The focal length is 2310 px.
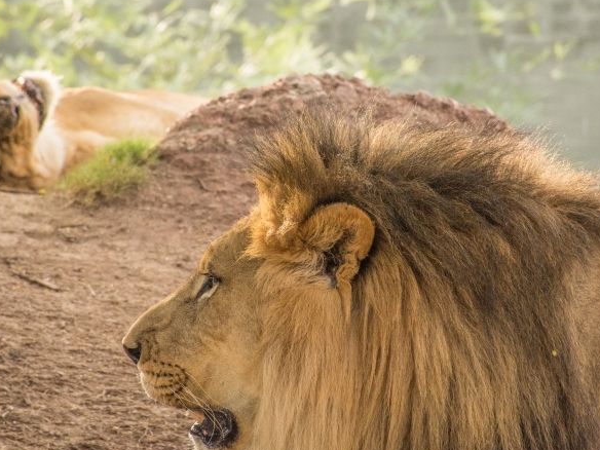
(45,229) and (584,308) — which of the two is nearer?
(584,308)

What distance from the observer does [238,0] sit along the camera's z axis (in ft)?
64.6

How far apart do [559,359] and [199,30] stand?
53.0ft

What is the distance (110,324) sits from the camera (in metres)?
8.17

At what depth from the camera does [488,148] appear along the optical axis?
491cm

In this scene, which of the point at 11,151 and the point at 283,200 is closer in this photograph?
the point at 283,200

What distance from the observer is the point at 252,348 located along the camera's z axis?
190 inches

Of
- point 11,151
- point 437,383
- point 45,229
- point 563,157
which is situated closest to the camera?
point 437,383

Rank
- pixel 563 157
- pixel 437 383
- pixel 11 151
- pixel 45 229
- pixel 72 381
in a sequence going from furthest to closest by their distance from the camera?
pixel 11 151, pixel 45 229, pixel 72 381, pixel 563 157, pixel 437 383

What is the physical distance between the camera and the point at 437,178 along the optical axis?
4676 mm

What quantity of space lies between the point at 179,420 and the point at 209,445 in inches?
76.0

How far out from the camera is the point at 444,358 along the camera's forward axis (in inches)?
174

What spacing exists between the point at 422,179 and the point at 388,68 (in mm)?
17108

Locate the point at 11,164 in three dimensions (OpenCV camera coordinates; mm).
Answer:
(-1688, -352, 13550)

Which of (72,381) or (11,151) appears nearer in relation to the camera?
(72,381)

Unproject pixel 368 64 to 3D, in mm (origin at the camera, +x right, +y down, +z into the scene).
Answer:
(583, -1372, 19782)

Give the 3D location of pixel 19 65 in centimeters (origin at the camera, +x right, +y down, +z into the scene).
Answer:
(-241, -137, 1985)

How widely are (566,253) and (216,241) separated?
79 centimetres

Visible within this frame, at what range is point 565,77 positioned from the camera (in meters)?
22.2

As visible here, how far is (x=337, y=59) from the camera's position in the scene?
69.2 ft

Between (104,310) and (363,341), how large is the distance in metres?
3.95

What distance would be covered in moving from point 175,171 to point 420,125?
5.88 m

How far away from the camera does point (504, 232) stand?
462 cm
